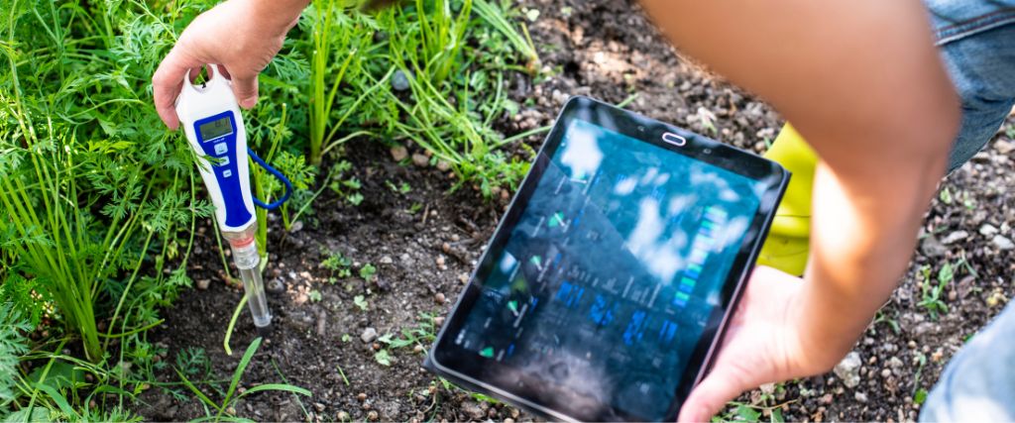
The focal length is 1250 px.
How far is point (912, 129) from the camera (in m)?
0.595
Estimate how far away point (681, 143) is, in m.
0.901
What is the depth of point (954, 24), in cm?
73.6
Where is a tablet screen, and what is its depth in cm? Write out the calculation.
Location: (612, 267)
Edges: (526, 374), (701, 161)
Span in pixels = √((701 - 526)² + (374 - 161)²) = 276 px
Actual span ≈ 19.1 cm
Depth = focal length · actual span / span in pixels = 1250 · 19.1 / 276 = 86.5 cm
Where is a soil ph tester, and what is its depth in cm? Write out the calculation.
Location: (228, 176)
Edges: (206, 67), (267, 329)
Span in pixels = √((267 - 206)² + (329 - 67)²) = 269 px
Actual span ≈ 17.9 cm
Depth = focal length · actual span / span in pixels = 1250 · 17.9 / 269 = 83.2 cm
